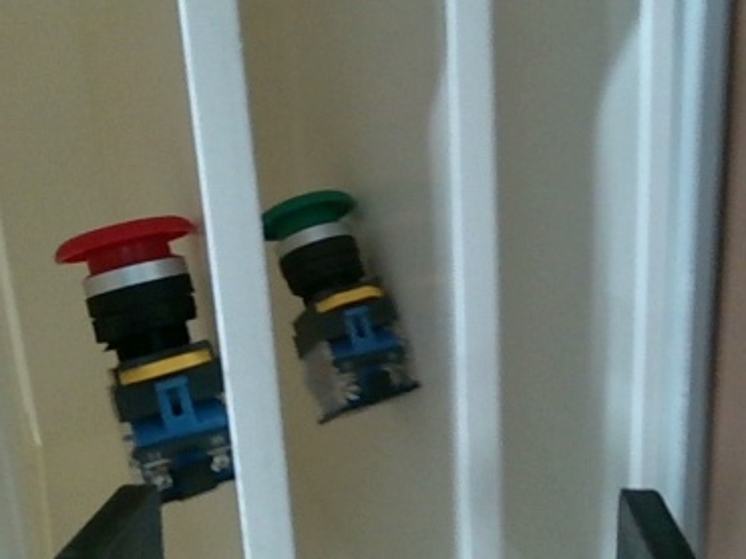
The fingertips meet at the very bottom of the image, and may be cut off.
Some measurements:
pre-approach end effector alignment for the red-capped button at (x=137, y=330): 7.8 cm to the left / 2.9 cm up.
